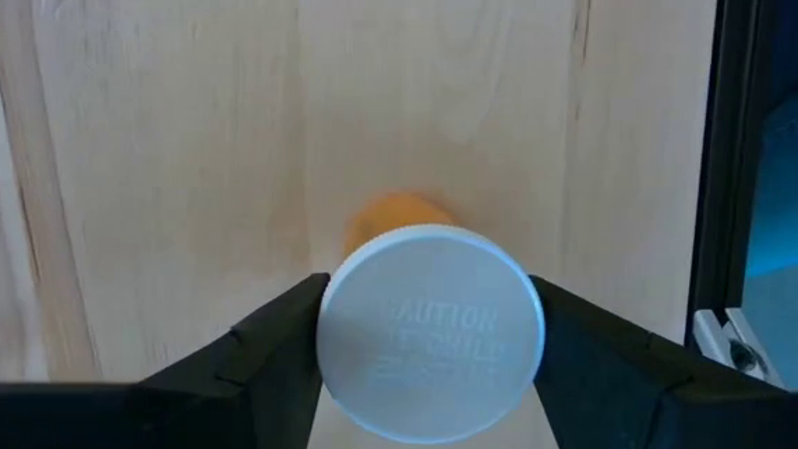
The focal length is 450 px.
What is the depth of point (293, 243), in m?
0.158
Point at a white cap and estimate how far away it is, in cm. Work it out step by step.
Pixel: (433, 325)
Edges: (317, 333), (544, 333)
Size in the image = 544 - 317 = 227 px
Real size ≈ 4.3 cm
Depth = focal length × real size / size in the image = 450 × 4.3 / 227 = 8.5 cm
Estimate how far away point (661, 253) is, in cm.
17.6
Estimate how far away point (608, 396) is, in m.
0.070
